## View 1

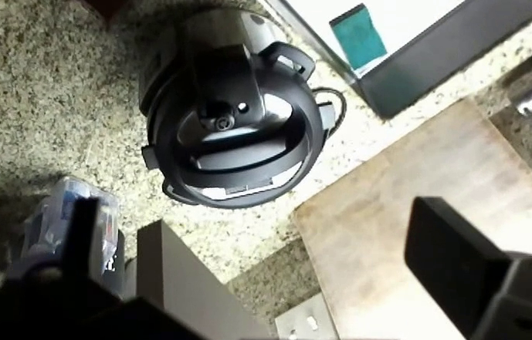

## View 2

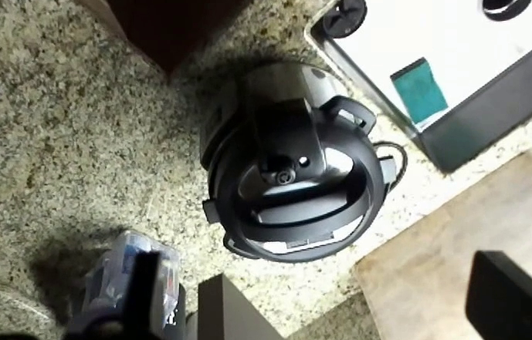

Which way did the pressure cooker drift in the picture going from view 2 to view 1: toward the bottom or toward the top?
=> Toward the top.
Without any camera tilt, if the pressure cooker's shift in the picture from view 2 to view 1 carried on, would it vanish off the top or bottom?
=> Top.
